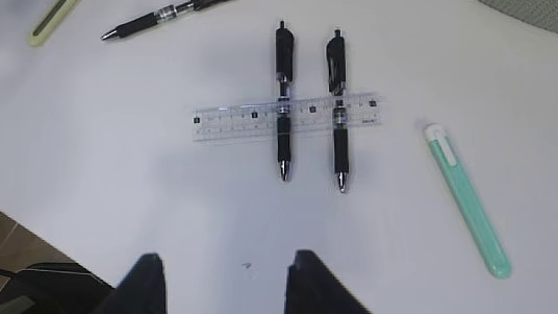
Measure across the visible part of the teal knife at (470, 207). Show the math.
Actual size ≈ 13.0 cm
Edges: (430, 125), (505, 277)
Size in the image = sqrt((505 - 430)^2 + (277 - 125)^2) = 169 px
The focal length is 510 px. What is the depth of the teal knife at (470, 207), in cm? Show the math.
Depth = focal length * actual size / size in the image = 510 * 13.0 / 169 = 39.2 cm
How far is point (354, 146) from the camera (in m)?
0.435
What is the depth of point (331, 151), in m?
0.434
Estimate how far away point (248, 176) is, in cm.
43.6
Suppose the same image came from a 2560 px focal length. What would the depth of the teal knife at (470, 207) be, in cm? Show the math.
Depth = focal length * actual size / size in the image = 2560 * 13.0 / 169 = 196.9 cm
